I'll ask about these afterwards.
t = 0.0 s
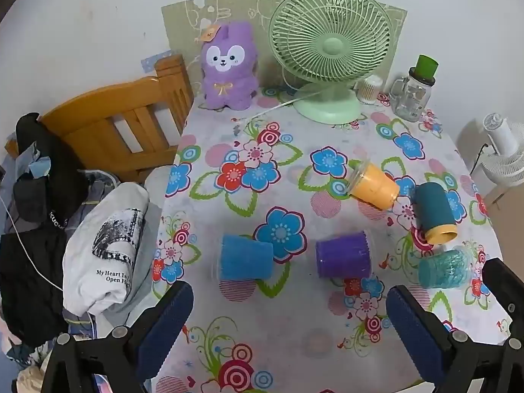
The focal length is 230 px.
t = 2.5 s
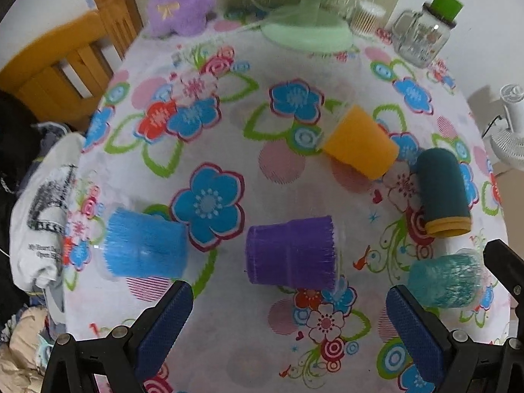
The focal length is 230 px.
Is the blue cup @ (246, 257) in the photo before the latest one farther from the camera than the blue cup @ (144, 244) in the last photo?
yep

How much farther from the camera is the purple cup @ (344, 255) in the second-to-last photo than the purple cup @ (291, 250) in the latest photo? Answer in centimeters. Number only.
12.1

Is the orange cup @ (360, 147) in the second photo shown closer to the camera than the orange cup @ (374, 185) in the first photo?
yep

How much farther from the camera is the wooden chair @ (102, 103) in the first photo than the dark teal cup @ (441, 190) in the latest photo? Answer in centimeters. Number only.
22.9

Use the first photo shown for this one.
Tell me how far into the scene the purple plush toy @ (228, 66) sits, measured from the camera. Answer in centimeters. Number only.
42.7

